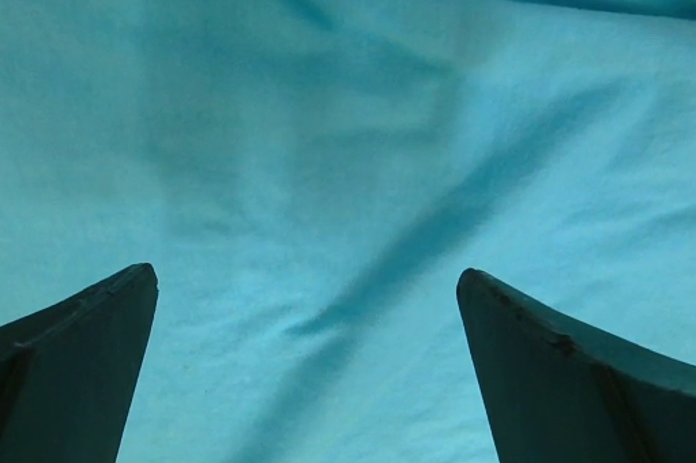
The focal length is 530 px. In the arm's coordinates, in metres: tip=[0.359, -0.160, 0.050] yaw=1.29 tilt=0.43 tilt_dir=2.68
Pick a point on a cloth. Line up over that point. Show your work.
Cloth: pixel (322, 97)
Where the gripper would land: (299, 219)
Offset right in the image ≈ 0.006 m
Offset up in the image ≈ 0.042 m
Image right, in the arm's axes = (cos(yaw), sin(yaw)) = (cos(1.29), sin(1.29)) = (0.277, 0.961)
Image up, in the arm's axes = (-sin(yaw), cos(yaw)) = (-0.961, 0.277)
Move = offset right × image right + offset up × image up = 0.006 × (0.277, 0.961) + 0.042 × (-0.961, 0.277) = (-0.039, 0.017) m
Target = tip + move = (0.359, -0.160) + (-0.039, 0.017) = (0.320, -0.143) m
Length of the move = √((-0.039)² + 0.017²) = 0.043 m
Lined up to begin with (within 0.02 m)? 0.043 ≥ 0.02, so no
